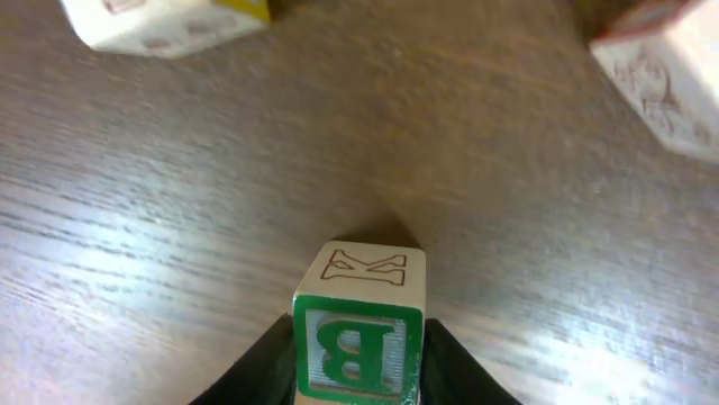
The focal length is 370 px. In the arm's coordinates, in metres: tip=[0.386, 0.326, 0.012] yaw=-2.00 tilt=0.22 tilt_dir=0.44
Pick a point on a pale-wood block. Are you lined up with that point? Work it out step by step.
Pale-wood block: at (360, 336)
Where the gripper would land: (355, 335)
Offset right in the picture ≈ 0.003 m
Offset up in the picture ≈ 0.009 m
Picture right, in the arm's axes = (cos(yaw), sin(yaw)) = (cos(-2.00), sin(-2.00)) = (-0.416, -0.909)
Picture up, in the arm's axes = (-sin(yaw), cos(yaw)) = (0.909, -0.416)
Move = offset right * picture right + offset up * picture up = 0.003 * (-0.416, -0.909) + 0.009 * (0.909, -0.416) = (0.007, -0.006) m
Target = tip + move = (0.386, 0.326) + (0.007, -0.006) = (0.393, 0.320) m
Distance to move = sqrt(0.007^2 + (-0.006)^2) = 0.009 m
Lined up (within 0.02 m)? 0.009 < 0.02, so yes
